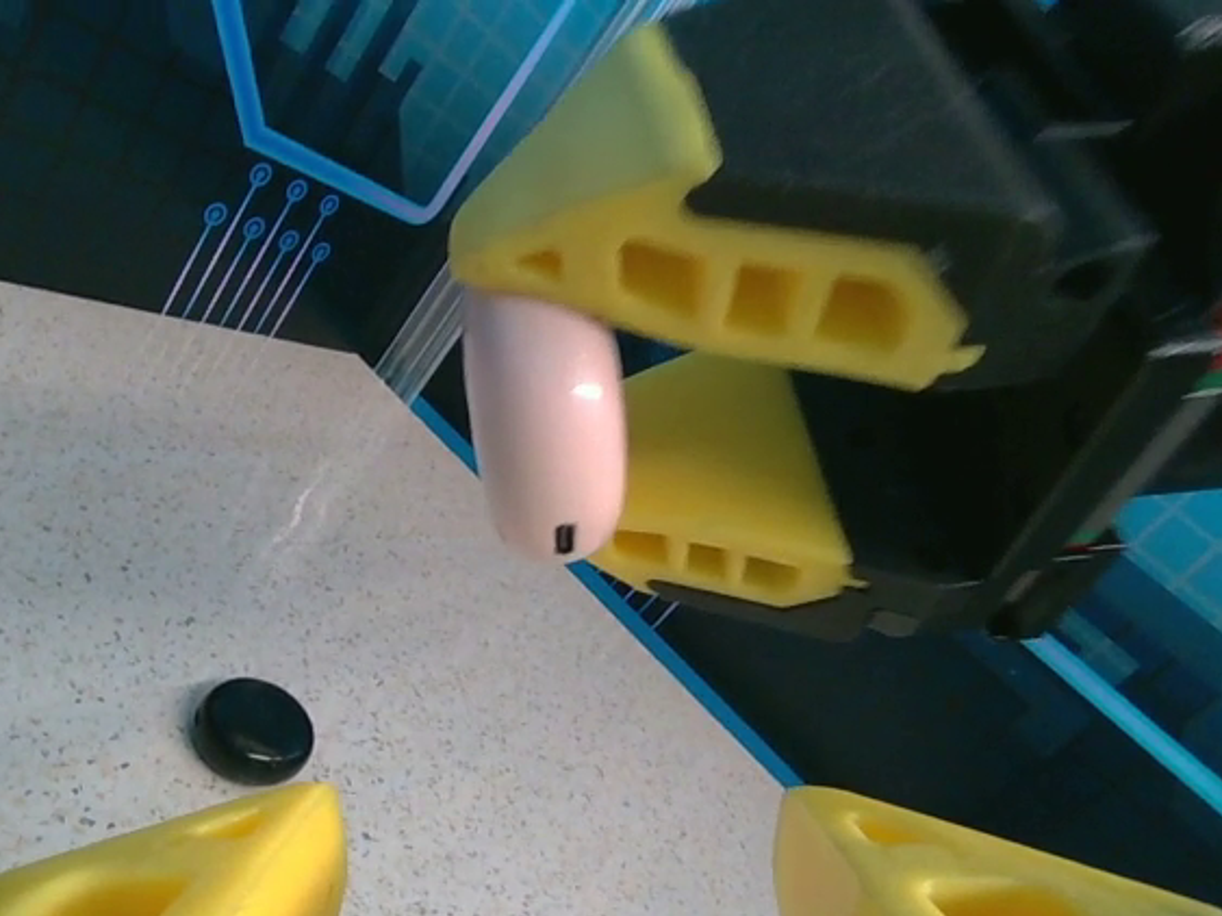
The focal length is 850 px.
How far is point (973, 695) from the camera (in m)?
0.660
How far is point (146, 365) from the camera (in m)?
0.547
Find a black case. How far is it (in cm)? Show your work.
Location: (252, 730)
Edge pixels: (194, 713), (311, 752)
Span in pixels = sqrt((311 - 194)**2 + (752 - 713)**2) = 123 px
Real span ~ 4.9 cm
Depth = focal length * real span / span in pixels = 850 * 4.9 / 123 = 33.9 cm
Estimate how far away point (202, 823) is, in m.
0.077
